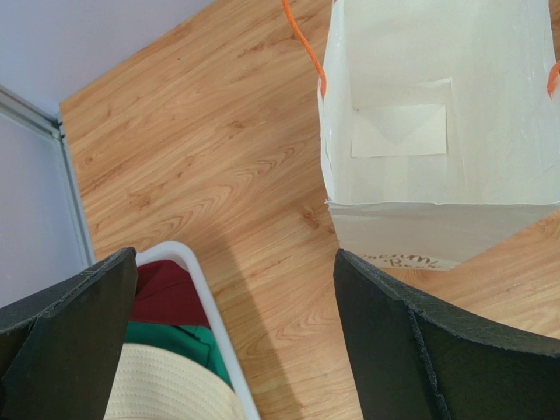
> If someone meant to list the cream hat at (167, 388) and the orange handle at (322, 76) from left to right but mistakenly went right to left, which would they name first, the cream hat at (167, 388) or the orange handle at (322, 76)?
The orange handle
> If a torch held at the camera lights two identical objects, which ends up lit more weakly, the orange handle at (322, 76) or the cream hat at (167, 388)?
The cream hat
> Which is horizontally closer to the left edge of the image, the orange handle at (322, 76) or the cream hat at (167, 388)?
The cream hat
